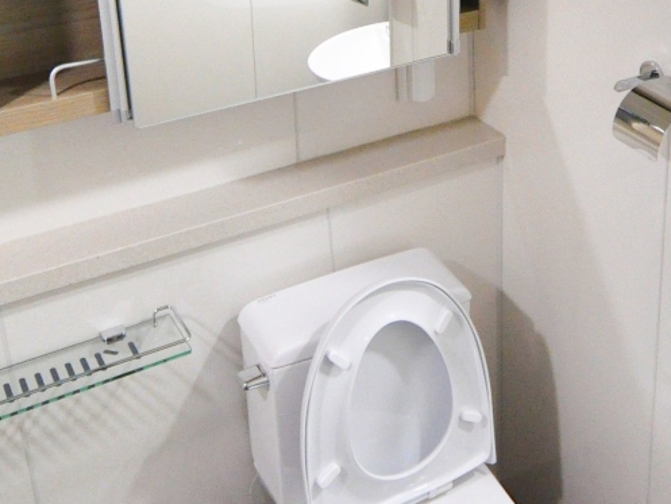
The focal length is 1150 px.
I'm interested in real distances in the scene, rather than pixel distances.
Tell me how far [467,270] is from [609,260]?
1.17ft

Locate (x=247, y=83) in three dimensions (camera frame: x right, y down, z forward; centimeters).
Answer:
(-14, -27, 181)

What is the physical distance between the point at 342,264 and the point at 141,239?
40 centimetres

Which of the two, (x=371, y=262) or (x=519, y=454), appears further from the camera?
(x=519, y=454)

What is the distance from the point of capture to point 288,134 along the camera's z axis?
201cm

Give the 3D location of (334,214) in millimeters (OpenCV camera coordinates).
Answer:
(-1, -68, 2023)

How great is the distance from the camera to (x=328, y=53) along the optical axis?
6.15 ft

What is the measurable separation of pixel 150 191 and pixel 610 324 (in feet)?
2.68

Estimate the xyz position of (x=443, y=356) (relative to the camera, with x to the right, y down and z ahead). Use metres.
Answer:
(0.19, 0.18, 1.96)

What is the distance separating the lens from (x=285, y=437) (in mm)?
1922

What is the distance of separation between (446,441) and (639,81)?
709 millimetres

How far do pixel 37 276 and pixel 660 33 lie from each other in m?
1.00

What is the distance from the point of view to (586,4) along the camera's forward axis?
1.79 metres

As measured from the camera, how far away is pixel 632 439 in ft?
6.61

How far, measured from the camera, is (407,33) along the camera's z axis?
1.91 metres

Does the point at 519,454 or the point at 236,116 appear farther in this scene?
the point at 519,454

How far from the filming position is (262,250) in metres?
1.98

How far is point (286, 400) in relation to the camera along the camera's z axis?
1.89 metres

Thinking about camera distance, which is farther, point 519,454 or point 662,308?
point 519,454

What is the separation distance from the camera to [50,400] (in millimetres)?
1763

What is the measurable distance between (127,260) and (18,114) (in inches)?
12.5
